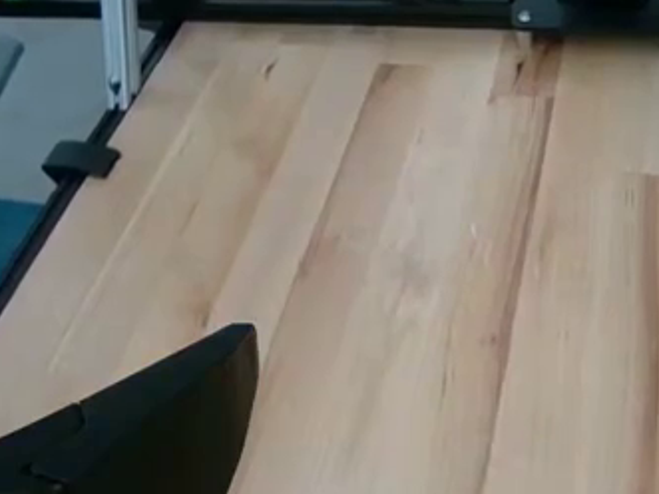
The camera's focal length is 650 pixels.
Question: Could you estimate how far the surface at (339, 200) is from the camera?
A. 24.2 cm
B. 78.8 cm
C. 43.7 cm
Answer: C

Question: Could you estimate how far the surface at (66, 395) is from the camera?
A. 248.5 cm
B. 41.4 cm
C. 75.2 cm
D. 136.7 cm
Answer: B

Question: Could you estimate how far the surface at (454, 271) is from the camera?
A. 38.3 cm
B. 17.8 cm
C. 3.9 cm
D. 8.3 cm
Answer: A

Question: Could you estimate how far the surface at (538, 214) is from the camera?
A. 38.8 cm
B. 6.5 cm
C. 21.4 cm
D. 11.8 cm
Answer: A

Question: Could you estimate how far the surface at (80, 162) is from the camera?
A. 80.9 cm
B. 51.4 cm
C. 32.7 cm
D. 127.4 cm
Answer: B

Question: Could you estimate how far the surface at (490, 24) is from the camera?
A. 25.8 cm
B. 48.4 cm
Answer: B

